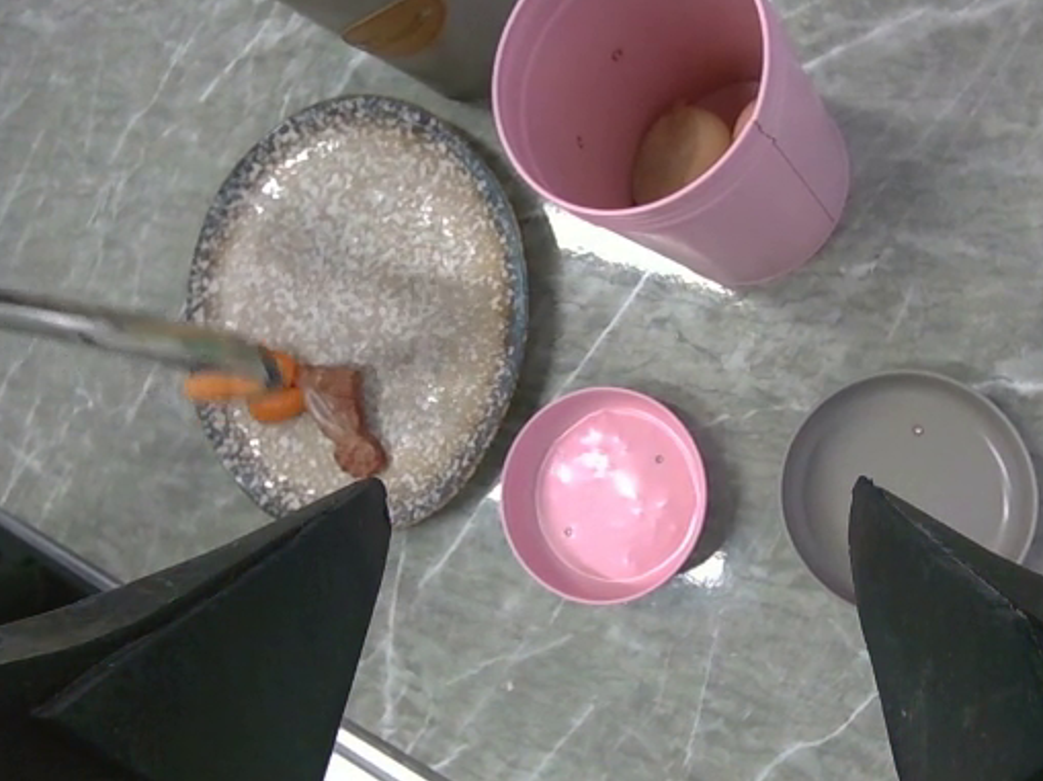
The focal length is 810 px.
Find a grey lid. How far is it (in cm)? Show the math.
Position in the image: (925, 435)
Opposite edges: (784, 506), (1025, 449)
Size in pixels = √((1025 − 784)² + (506 − 449)²) = 248 px
Real size ≈ 11.0 cm
Distance from the camera = focal length × real size ÷ size in pixels = 810 × 11.0 ÷ 248 = 35.9 cm
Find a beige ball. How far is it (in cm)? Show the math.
Position in the image: (689, 138)
Opposite edges: (634, 194), (712, 116)
Size in pixels = √((712 − 634)² + (194 − 116)²) = 110 px
Real size ≈ 5.3 cm
Distance from the camera = focal length × real size ÷ size in pixels = 810 × 5.3 ÷ 110 = 39.0 cm
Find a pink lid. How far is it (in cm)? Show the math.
Position in the image: (601, 507)
Opposite edges: (604, 388), (604, 603)
Size in pixels = 603 − 388 = 215 px
Real size ≈ 11.2 cm
Distance from the camera = focal length × real size ÷ size in pixels = 810 × 11.2 ÷ 215 = 42.2 cm
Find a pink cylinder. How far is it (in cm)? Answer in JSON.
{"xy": [642, 19], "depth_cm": 33.6}
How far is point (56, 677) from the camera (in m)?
0.067
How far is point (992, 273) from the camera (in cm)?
37.4
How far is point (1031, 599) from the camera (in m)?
0.090
